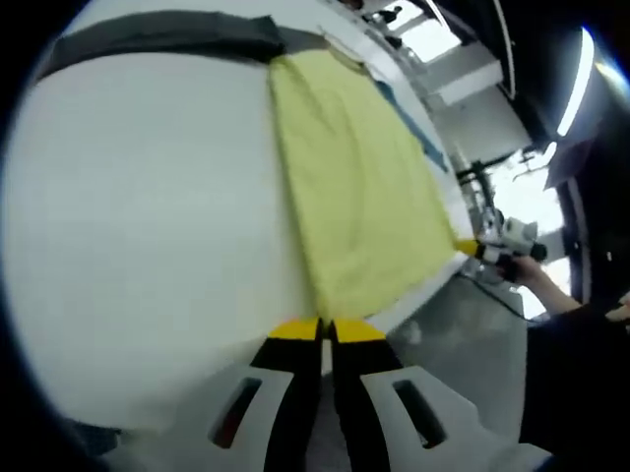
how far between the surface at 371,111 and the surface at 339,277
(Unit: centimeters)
25.9 centimeters
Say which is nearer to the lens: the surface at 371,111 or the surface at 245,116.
the surface at 245,116
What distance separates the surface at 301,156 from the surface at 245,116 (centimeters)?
5.3 centimeters
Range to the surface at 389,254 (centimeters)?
19.1 centimeters
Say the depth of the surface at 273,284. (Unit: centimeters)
11.2 centimeters
